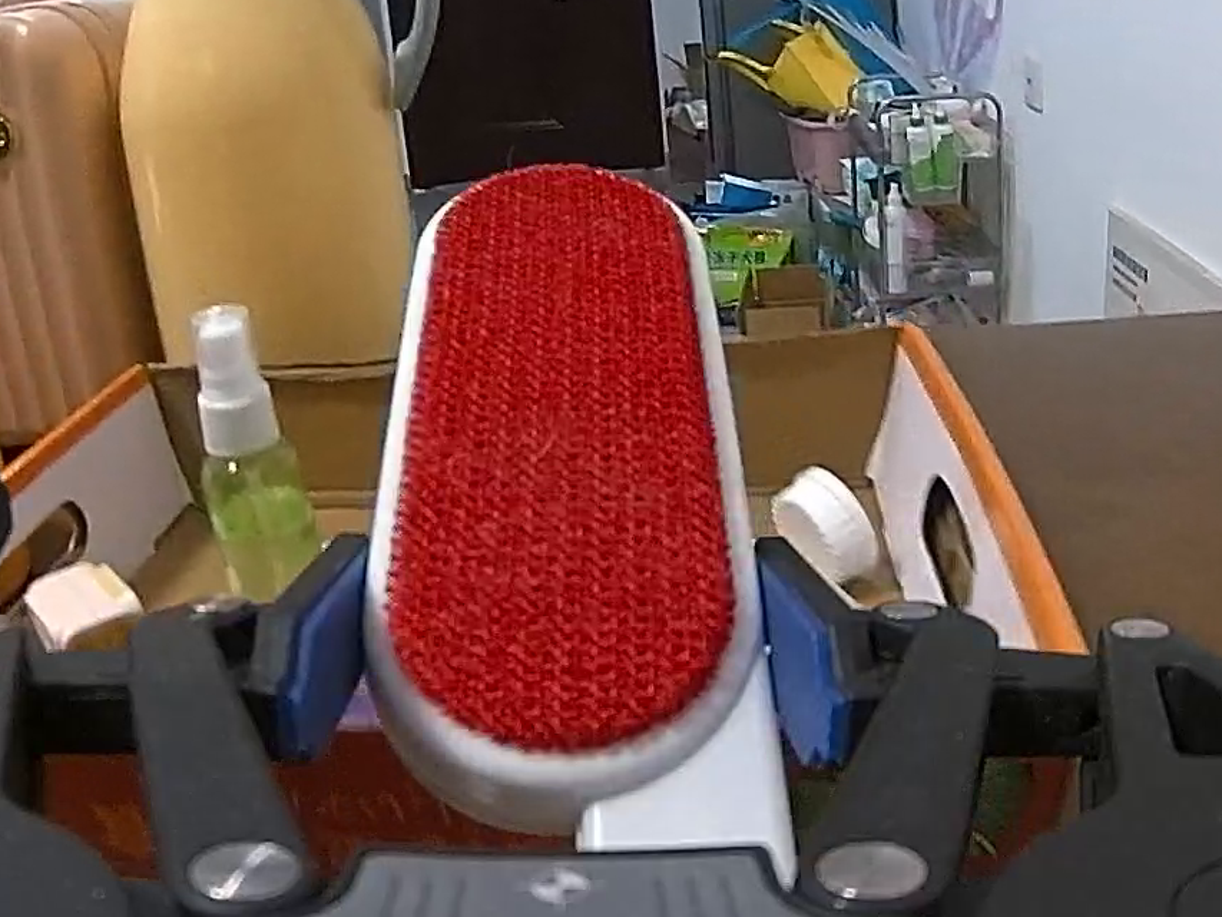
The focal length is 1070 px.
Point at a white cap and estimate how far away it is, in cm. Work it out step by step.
Position in the image: (238, 401)
Edges: (211, 307), (246, 456)
Span in the image = √((246 - 211)² + (456 - 307)²) = 153 px
True span ≈ 4.5 cm
Distance from the camera = focal length × true span / span in the image = 1070 × 4.5 / 153 = 31.5 cm
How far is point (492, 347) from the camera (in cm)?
15.6
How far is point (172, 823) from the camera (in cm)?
6.1
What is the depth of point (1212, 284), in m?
1.07
